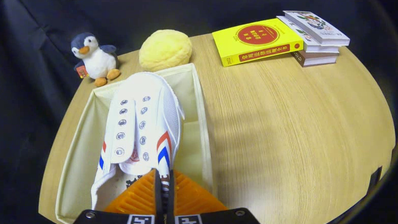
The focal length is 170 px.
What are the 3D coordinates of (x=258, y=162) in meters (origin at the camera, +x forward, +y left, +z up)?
(0.292, -0.116, -0.107)

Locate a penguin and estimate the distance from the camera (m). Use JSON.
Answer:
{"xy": [95, 58], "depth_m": 0.477}

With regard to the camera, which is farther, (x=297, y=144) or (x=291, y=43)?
(x=291, y=43)

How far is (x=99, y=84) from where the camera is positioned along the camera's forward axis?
1.777 ft

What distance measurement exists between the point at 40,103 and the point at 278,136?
3.690 feet

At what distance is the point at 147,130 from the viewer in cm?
15.1

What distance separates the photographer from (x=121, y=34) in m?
0.672

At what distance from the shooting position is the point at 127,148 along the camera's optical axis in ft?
0.450

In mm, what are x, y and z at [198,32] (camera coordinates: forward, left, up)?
(687, -17, 412)

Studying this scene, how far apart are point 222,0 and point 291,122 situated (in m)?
0.591

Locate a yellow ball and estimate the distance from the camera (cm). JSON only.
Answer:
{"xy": [165, 50], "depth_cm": 42.1}

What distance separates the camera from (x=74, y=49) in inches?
16.21

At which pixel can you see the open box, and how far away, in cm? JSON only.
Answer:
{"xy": [77, 152], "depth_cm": 19.7}

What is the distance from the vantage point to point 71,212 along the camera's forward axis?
0.454ft

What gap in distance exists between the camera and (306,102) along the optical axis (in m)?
0.347

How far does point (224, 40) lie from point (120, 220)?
55.6 cm

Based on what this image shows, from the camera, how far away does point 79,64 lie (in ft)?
1.608

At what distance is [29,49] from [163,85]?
0.990m

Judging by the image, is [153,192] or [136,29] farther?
[136,29]

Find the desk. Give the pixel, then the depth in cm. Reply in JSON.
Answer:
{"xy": [281, 126], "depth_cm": 32.8}

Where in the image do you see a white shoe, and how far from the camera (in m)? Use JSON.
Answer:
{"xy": [141, 126], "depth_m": 0.155}

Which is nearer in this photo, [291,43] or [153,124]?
[153,124]
